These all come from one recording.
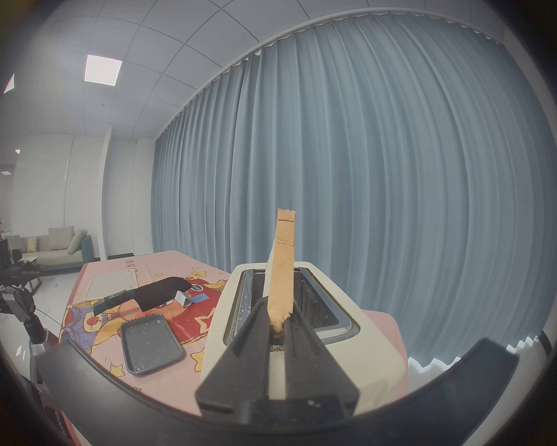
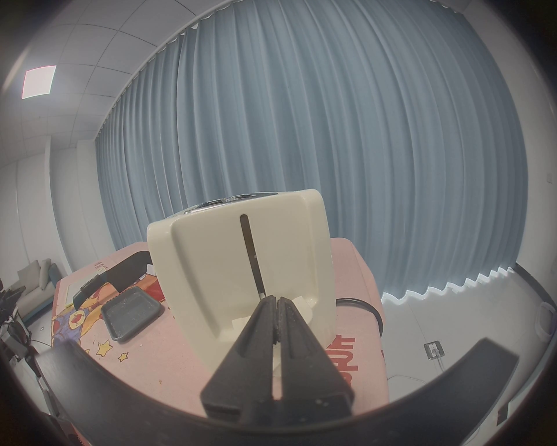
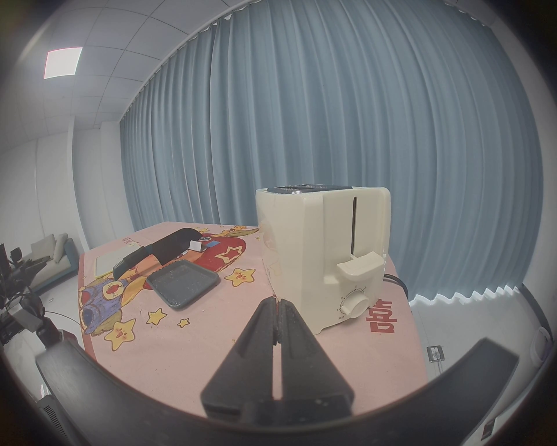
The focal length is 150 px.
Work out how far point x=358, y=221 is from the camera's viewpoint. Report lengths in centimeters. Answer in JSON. {"estimate_cm": 14}
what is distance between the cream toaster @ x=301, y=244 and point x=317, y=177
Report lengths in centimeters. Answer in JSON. {"estimate_cm": 89}
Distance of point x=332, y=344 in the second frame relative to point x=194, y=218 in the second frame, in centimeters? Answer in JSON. {"estimate_cm": 18}
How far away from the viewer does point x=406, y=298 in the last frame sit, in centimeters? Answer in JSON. {"estimate_cm": 17}
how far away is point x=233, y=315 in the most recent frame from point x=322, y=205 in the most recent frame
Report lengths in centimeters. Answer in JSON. {"estimate_cm": 19}
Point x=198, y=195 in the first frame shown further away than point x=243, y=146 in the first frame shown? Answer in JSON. {"estimate": true}
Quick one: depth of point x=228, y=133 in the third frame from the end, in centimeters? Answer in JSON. {"estimate_cm": 127}
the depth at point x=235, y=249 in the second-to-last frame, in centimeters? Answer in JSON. {"estimate_cm": 9}
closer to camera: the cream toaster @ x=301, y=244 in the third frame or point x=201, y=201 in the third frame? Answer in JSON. {"estimate": "cream toaster @ x=301, y=244 in the third frame"}
